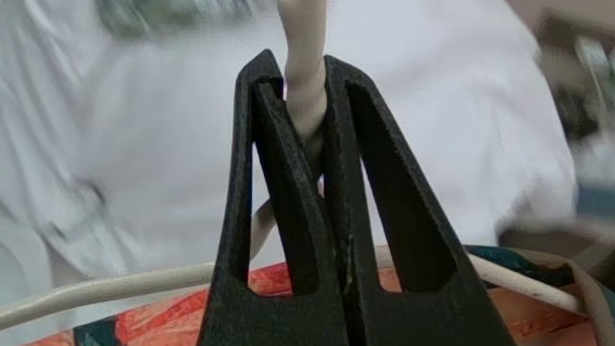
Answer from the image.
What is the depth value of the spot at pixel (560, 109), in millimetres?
1691 mm
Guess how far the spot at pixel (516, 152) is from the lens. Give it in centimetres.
109.1 cm
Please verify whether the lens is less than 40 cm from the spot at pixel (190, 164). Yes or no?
no
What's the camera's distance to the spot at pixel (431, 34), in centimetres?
103.9 cm
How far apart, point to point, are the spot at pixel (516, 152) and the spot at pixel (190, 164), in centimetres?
50.7 cm
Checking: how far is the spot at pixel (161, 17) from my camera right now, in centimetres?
85.4 cm
